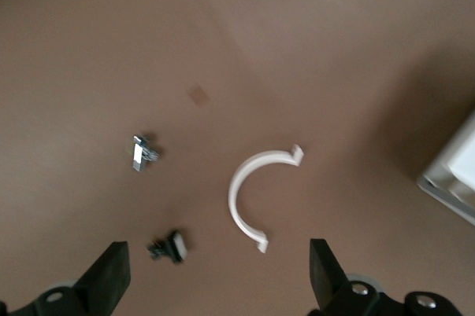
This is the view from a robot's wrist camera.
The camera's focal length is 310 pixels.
**how far sideways is the white curved clip from the tool tip
[mm] Digits only. Count left as positive.**
-54

**What distance separates the white curved clip from the camera? [mm] Digits only.**
523

